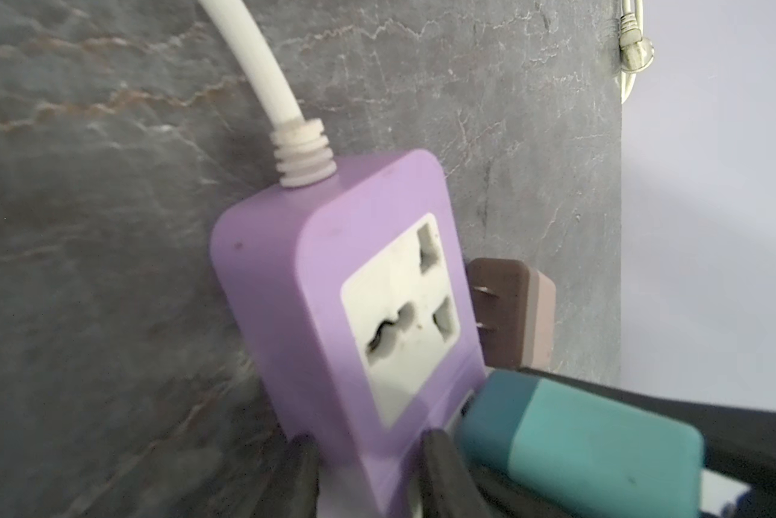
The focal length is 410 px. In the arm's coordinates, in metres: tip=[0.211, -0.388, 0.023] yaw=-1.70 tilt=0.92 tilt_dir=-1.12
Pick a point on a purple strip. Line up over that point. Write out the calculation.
Purple strip: pixel (304, 272)
Going straight down, the gripper lands at: (355, 461)
Error right in the picture ≈ -0.023 m
Error up in the picture ≈ 0.043 m
Picture right, in the arm's axes = (cos(yaw), sin(yaw)) = (cos(-1.70), sin(-1.70)) = (-0.129, -0.992)
Picture up, in the arm's axes = (-sin(yaw), cos(yaw)) = (0.992, -0.129)
Move = error right × picture right + error up × picture up = -0.023 × (-0.129, -0.992) + 0.043 × (0.992, -0.129) = (0.046, 0.017) m
New position = tip + move = (0.211, -0.388) + (0.046, 0.017) = (0.257, -0.371) m
Distance to move = √(0.046² + 0.017²) = 0.049 m
Lined up already (within 0.02 m)? 0.049 ≥ 0.02, so no
